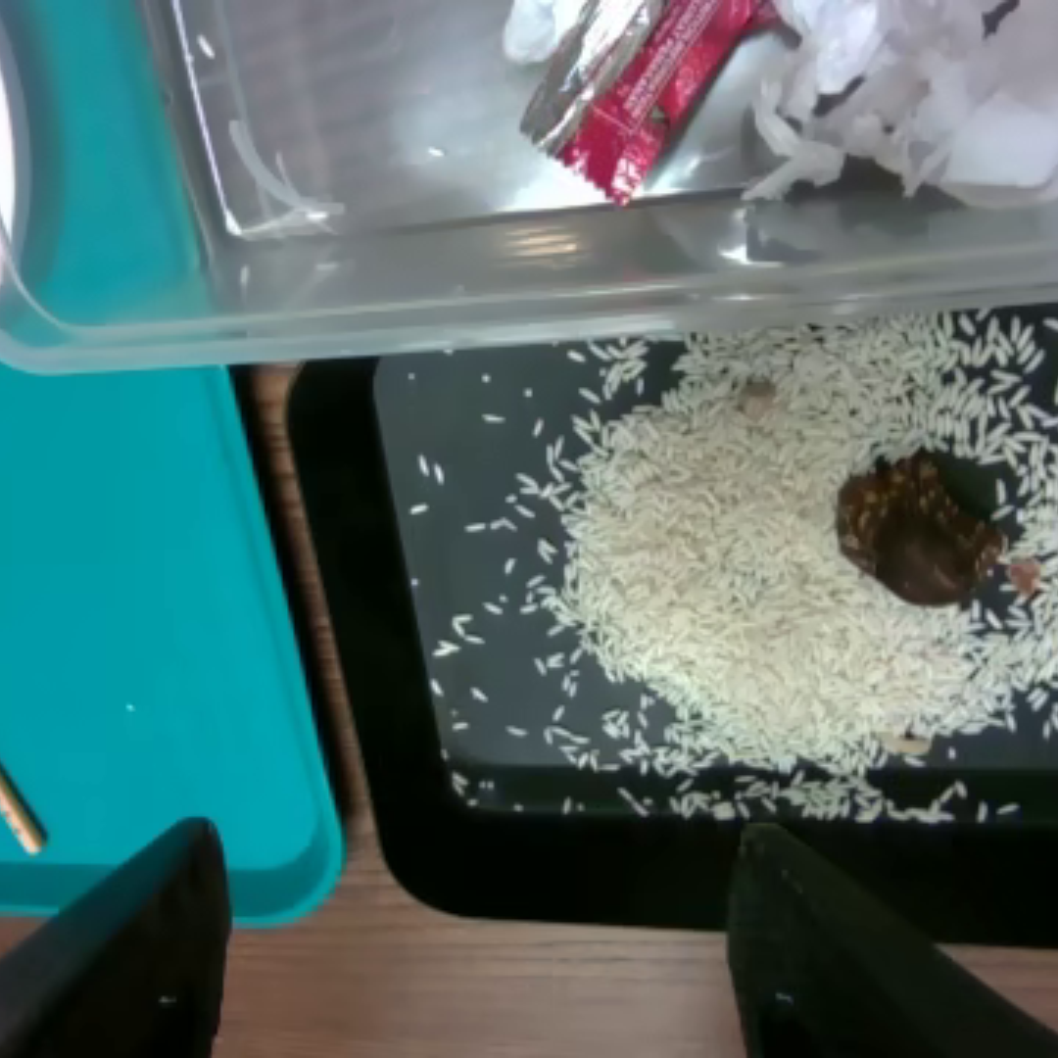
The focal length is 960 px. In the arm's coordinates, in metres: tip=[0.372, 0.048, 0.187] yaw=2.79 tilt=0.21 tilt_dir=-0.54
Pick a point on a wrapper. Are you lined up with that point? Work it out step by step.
Wrapper: at (645, 69)
Where the gripper would land: (619, 397)
Offset right in the image ≈ 0.004 m
Offset up in the image ≈ 0.081 m
Image right, in the arm's axes = (cos(yaw), sin(yaw)) = (cos(2.79), sin(2.79)) = (-0.939, 0.344)
Image up, in the arm's axes = (-sin(yaw), cos(yaw)) = (-0.344, -0.939)
Move = offset right * image right + offset up * image up = 0.004 * (-0.939, 0.344) + 0.081 * (-0.344, -0.939) = (-0.032, -0.075) m
Goal = tip + move = (0.372, 0.048) + (-0.032, -0.075) = (0.340, -0.027) m
Distance to move = sqrt((-0.032)^2 + (-0.075)^2) = 0.082 m
Lined up (within 0.02 m)? 0.082 >= 0.02, so no
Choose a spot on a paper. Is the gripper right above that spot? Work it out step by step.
Paper: at (985, 86)
Where the gripper would land: (619, 397)
Offset right in the image ≈ 0.058 m
Offset up in the image ≈ 0.076 m
Image right, in the arm's axes = (cos(yaw), sin(yaw)) = (cos(2.79), sin(2.79)) = (-0.939, 0.344)
Image up, in the arm's axes = (-sin(yaw), cos(yaw)) = (-0.344, -0.939)
Move = offset right * image right + offset up * image up = 0.058 * (-0.939, 0.344) + 0.076 * (-0.344, -0.939) = (-0.081, -0.051) m
Goal = tip + move = (0.372, 0.048) + (-0.081, -0.051) = (0.291, -0.003) m
Distance to move = sqrt((-0.081)^2 + (-0.051)^2) = 0.096 m
Lined up (within 0.02 m)? 0.096 >= 0.02, so no
